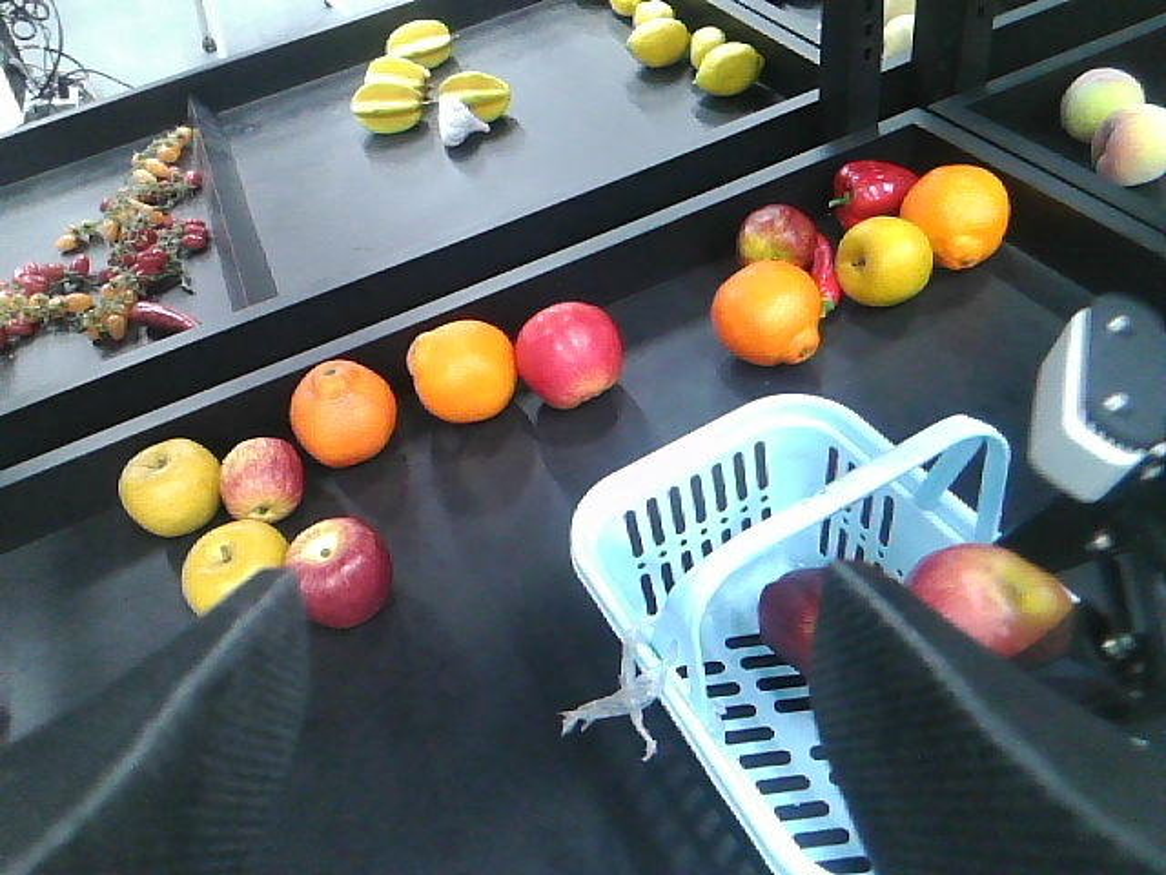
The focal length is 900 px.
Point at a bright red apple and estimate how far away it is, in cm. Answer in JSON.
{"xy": [569, 347], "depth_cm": 75.8}
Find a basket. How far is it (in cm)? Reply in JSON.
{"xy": [787, 483], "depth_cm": 60.7}
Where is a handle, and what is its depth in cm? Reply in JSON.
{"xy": [950, 442], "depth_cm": 40.4}
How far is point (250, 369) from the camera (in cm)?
91.2
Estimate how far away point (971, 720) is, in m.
0.084
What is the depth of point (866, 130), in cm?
94.0
